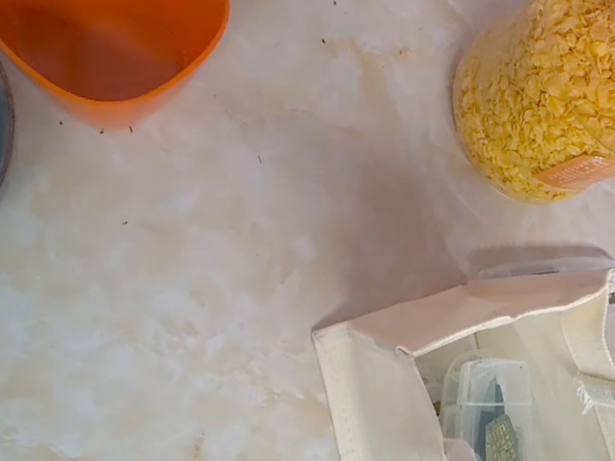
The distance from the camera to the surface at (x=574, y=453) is 12.4 inches.
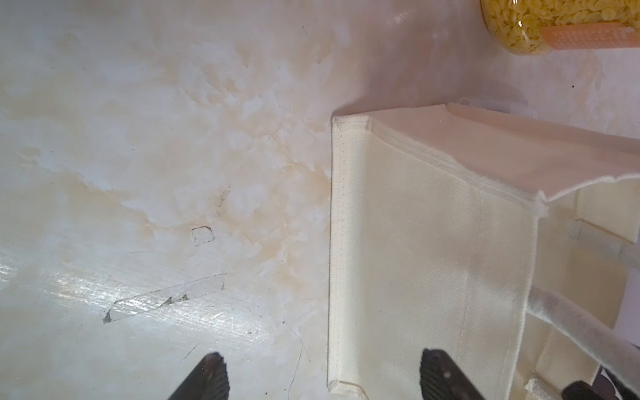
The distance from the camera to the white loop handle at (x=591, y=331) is 4.7 inches.
